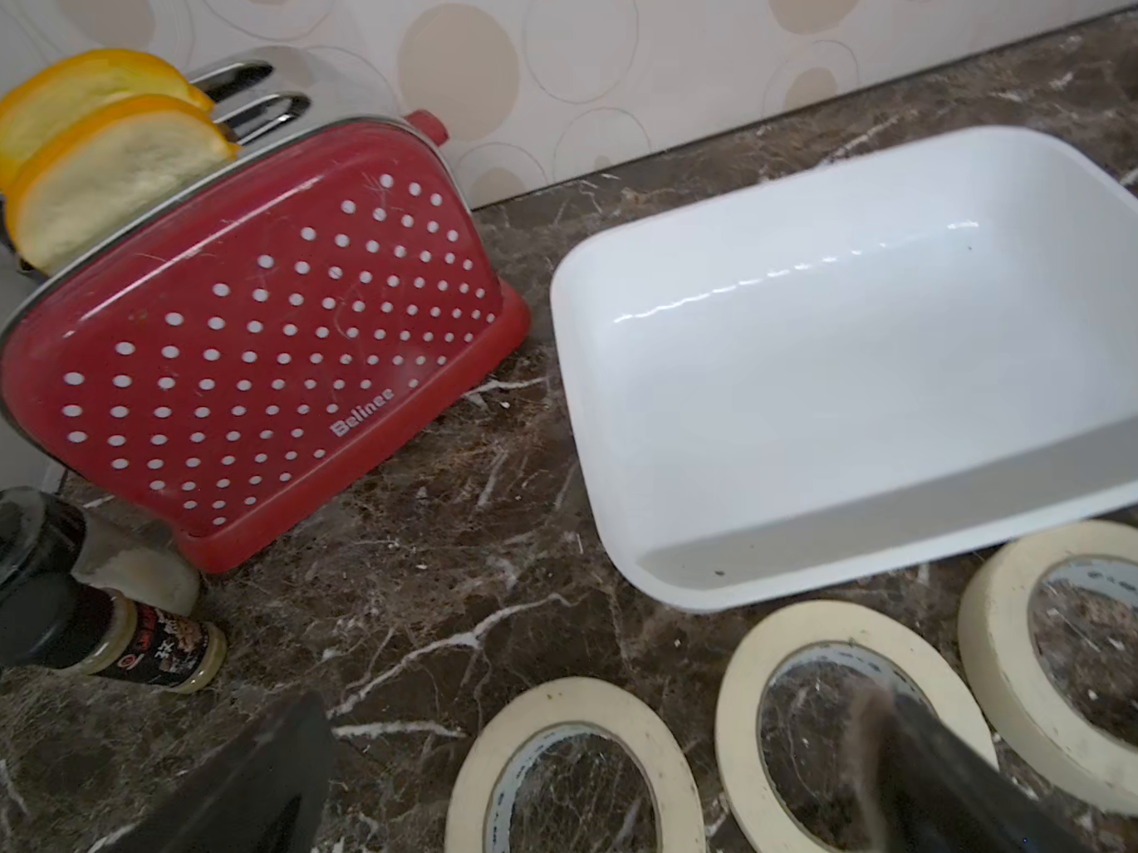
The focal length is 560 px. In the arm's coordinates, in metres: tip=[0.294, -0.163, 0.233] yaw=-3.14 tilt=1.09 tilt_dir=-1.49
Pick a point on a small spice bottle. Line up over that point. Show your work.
Small spice bottle: pixel (65, 625)
Where the gripper would land: (653, 785)
Error right in the picture: about -0.269 m
Error up in the picture: about 0.057 m
Picture right, in the arm's axes = (cos(yaw), sin(yaw)) = (cos(-3.14), sin(-3.14)) = (-1.000, -0.002)
Picture up, in the arm's axes = (-sin(yaw), cos(yaw)) = (0.002, -1.000)
Move = error right * picture right + error up * picture up = -0.269 * (-1.000, -0.002) + 0.057 * (0.002, -1.000) = (0.269, -0.056) m
Goal = tip + move = (0.294, -0.163) + (0.269, -0.056) = (0.563, -0.219) m
Length of the move = sqrt(0.269^2 + (-0.056)^2) = 0.275 m
Lined up already (within 0.02 m)? 0.275 >= 0.02, so no
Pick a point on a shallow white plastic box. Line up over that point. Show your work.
Shallow white plastic box: pixel (907, 355)
Where the gripper would land: (653, 785)
Error right in the picture: about 0.184 m
Error up in the picture: about 0.230 m
Picture right, in the arm's axes = (cos(yaw), sin(yaw)) = (cos(-3.14), sin(-3.14)) = (-1.000, -0.002)
Picture up, in the arm's axes = (-sin(yaw), cos(yaw)) = (0.002, -1.000)
Move = error right * picture right + error up * picture up = 0.184 * (-1.000, -0.002) + 0.230 * (0.002, -1.000) = (-0.184, -0.230) m
Goal = tip + move = (0.294, -0.163) + (-0.184, -0.230) = (0.110, -0.393) m
Length of the move = sqrt((-0.184)^2 + (-0.230)^2) = 0.295 m
Lined up already (within 0.02 m)? 0.295 >= 0.02, so no
